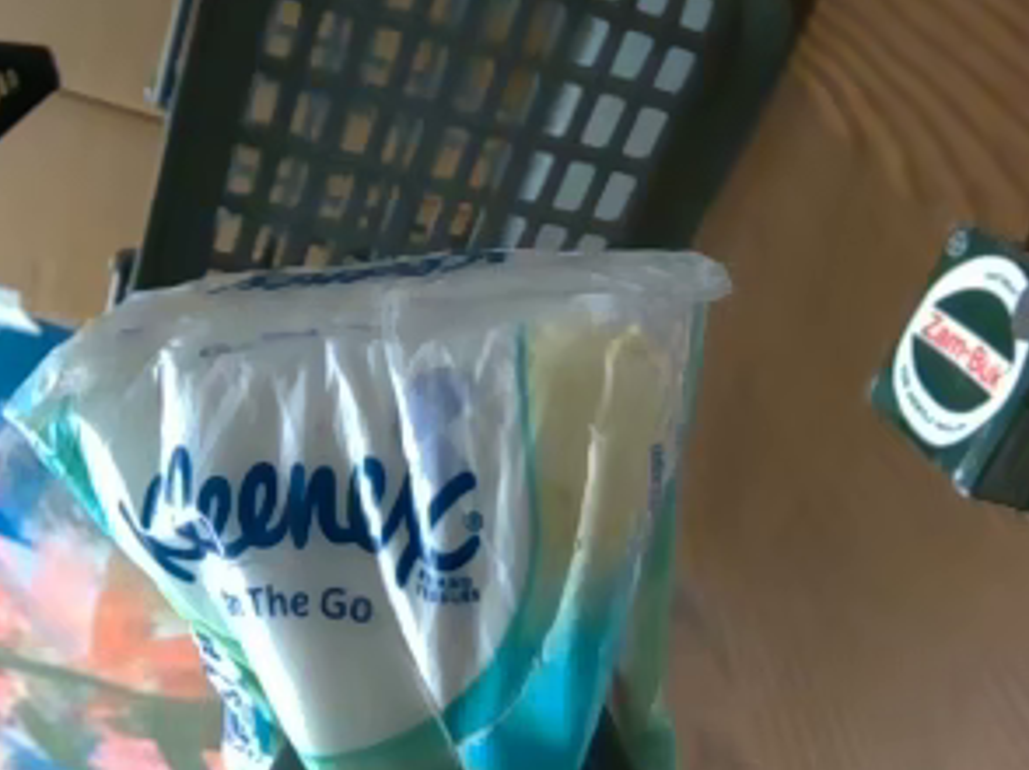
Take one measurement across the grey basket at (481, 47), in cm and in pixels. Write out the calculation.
Real span: about 28.0 cm
Opposite edges: (184, 6), (766, 92)
Span in the image = sqrt((766 - 184)^2 + (92 - 6)^2) = 588 px
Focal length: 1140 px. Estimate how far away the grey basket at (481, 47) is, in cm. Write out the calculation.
Depth = focal length * real span / span in the image = 1140 * 28.0 / 588 = 54.3 cm
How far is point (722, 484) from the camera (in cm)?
49.8
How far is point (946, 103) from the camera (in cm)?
41.0
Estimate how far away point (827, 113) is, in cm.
49.4
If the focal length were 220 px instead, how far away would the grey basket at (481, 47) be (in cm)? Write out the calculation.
Depth = focal length * real span / span in the image = 220 * 28.0 / 588 = 10.5 cm
